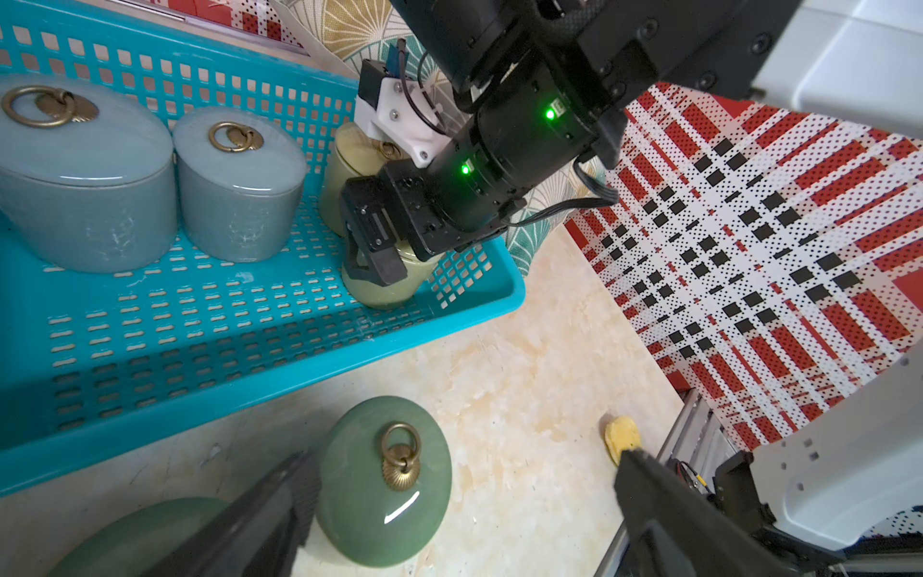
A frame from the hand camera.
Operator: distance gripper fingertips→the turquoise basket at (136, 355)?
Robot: Around 24.6 centimetres, I'd say.
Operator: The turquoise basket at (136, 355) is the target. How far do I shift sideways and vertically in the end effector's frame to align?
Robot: Shift 21.6 centimetres left and 4.6 centimetres down.
